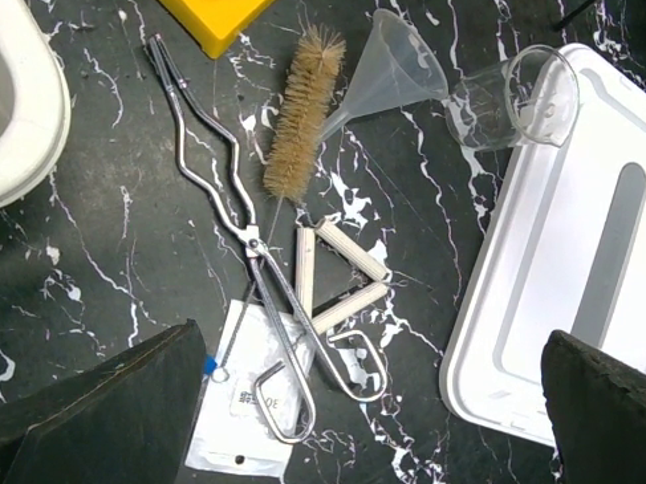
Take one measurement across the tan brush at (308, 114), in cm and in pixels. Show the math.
Real size ≈ 2.5 cm
Opposite edges: (281, 107), (324, 119)
Apparent size = sqrt((324 - 281)^2 + (119 - 107)^2) = 45 px
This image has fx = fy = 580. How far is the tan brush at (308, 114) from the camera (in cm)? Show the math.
Depth = focal length * real size / apparent size = 580 * 2.5 / 45 = 32.2 cm
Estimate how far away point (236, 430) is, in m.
0.33
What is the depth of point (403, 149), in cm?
37.5
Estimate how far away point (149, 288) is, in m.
0.31
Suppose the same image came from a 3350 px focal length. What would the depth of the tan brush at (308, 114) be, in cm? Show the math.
Depth = focal length * real size / apparent size = 3350 * 2.5 / 45 = 186.1 cm
